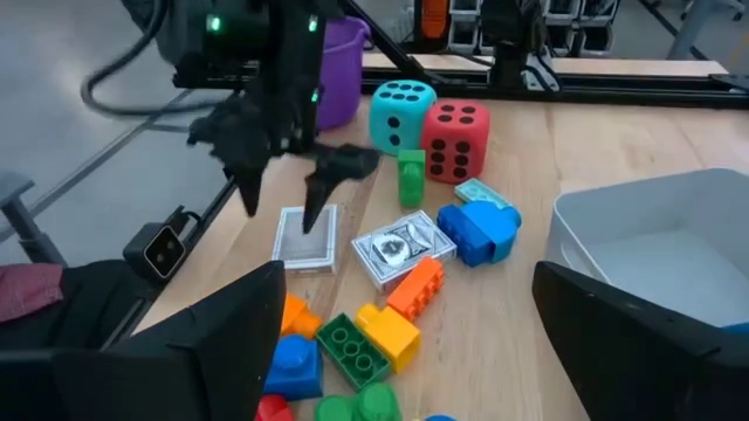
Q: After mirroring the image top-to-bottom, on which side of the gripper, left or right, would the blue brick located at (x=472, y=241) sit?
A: right
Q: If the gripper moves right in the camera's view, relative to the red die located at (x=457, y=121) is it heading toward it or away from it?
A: toward it
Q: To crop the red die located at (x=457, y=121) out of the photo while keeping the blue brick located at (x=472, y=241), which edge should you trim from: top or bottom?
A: top
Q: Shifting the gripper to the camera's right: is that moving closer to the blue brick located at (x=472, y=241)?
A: yes
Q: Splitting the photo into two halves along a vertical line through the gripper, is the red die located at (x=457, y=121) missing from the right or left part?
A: left
